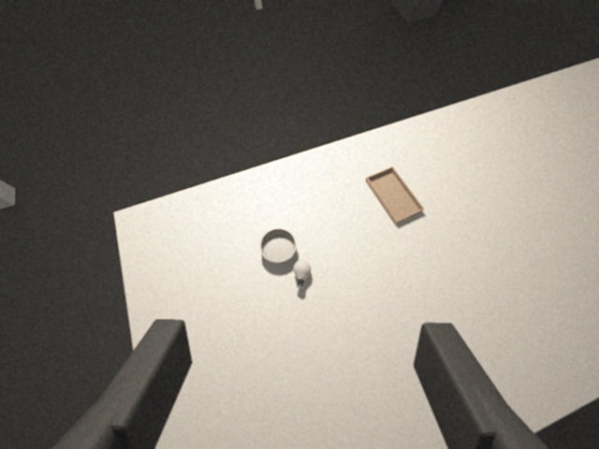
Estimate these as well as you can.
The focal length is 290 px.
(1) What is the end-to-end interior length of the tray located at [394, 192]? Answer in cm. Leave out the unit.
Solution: 9.1
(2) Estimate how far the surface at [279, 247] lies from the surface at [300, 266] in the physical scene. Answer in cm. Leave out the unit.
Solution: 5.4
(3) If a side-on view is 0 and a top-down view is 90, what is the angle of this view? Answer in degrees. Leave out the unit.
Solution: 65
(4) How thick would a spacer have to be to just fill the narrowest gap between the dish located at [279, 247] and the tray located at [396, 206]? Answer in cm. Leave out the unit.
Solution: 16.1
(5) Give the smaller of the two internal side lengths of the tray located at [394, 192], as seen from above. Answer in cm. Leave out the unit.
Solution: 5.0
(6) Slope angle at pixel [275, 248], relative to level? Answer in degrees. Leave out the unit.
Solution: 0
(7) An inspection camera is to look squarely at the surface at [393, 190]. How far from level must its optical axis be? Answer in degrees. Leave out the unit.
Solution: 90
